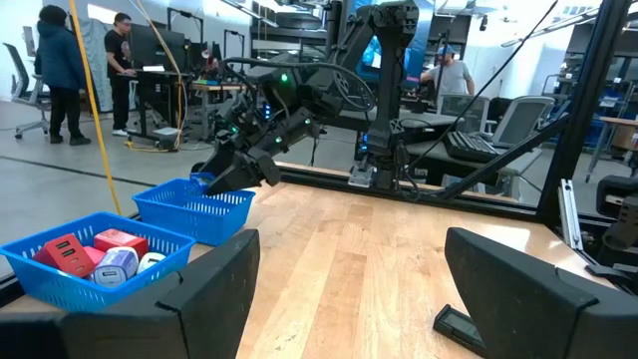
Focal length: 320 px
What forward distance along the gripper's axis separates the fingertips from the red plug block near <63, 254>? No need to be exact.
The approach depth from the fingertips to the red plug block near <63, 254> is about 17 cm.
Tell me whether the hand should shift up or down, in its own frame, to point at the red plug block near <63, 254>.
To aim directly at the red plug block near <63, 254>, the end effector must shift, in its own frame, down.
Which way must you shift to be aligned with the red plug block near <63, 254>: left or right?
With respect to the fingers, the red plug block near <63, 254> is located on the left.
